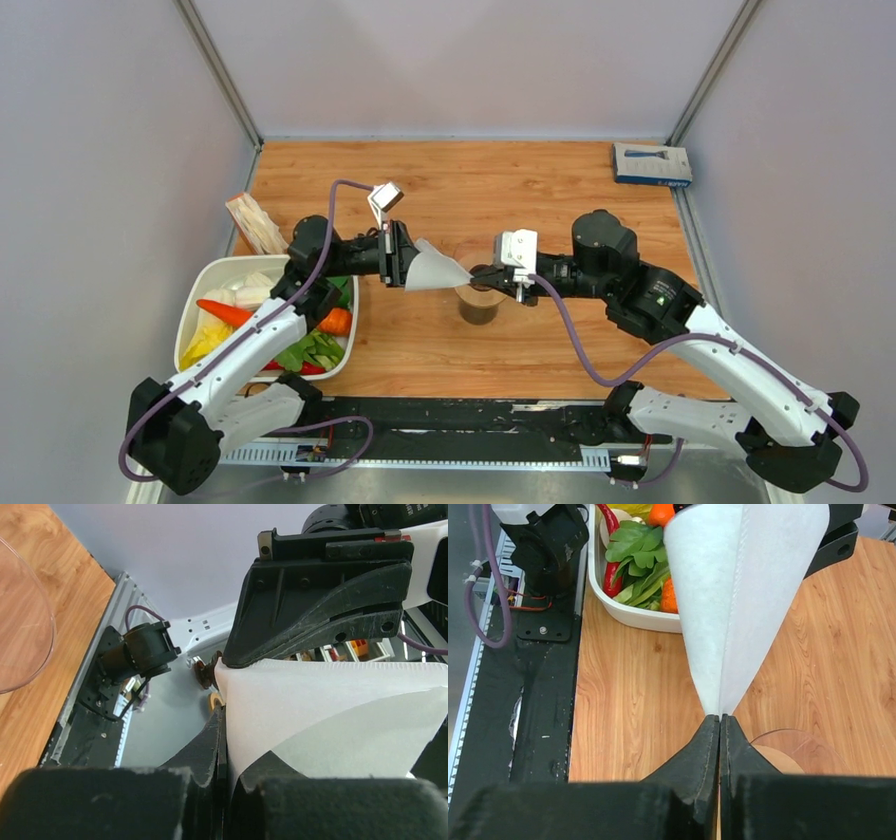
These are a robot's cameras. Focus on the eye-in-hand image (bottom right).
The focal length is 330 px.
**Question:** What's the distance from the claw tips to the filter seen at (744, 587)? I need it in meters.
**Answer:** 0.066 meters

